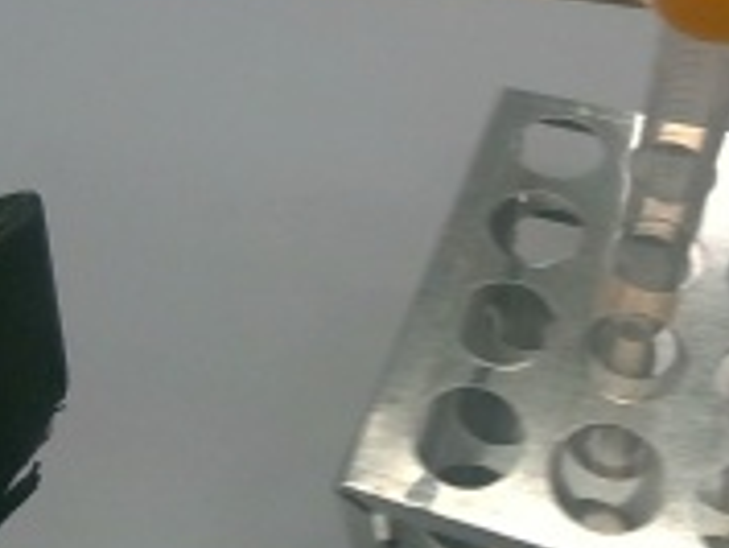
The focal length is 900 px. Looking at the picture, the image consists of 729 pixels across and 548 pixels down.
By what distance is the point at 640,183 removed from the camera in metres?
0.178

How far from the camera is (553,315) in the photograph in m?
0.163

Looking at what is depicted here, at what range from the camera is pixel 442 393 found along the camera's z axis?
15.5cm

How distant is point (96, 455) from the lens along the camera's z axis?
9.23 inches

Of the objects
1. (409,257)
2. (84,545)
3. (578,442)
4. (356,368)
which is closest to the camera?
(578,442)

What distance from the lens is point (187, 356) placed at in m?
0.251

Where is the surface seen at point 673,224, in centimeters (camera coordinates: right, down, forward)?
(6.1, -1.0, 17.4)

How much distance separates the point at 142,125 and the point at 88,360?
0.312ft

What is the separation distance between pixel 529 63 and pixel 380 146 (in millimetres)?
66

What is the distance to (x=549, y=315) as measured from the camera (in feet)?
0.538

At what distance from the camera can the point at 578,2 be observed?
0.337m

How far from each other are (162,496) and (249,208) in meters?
0.096

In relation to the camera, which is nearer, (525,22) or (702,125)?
(702,125)

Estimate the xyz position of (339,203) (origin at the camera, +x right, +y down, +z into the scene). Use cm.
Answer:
(-0.8, -2.2, 28.1)

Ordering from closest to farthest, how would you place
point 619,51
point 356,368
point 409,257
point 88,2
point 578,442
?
point 578,442, point 356,368, point 409,257, point 619,51, point 88,2

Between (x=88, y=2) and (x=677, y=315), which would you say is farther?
(x=88, y=2)

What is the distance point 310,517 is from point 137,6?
0.226 m

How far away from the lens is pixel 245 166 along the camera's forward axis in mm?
294

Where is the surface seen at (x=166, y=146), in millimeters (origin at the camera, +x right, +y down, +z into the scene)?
(-66, -43, 303)

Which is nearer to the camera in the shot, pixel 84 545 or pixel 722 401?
pixel 722 401

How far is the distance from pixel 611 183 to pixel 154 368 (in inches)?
5.33

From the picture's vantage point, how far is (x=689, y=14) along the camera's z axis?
139 mm

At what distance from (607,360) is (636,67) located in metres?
0.186
